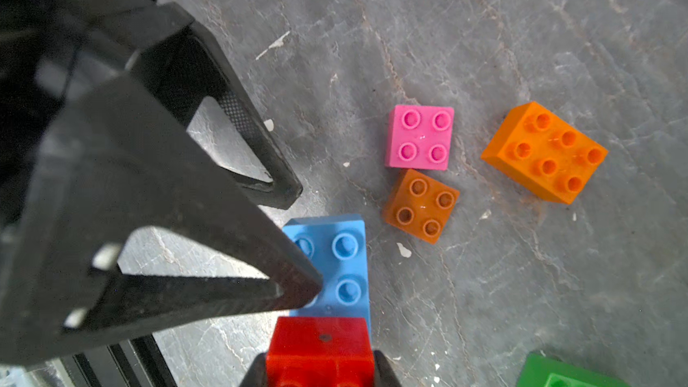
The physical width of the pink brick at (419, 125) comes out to 0.034 metres.
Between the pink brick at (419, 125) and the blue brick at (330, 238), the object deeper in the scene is the pink brick.
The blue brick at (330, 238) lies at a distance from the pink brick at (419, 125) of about 0.087 metres.
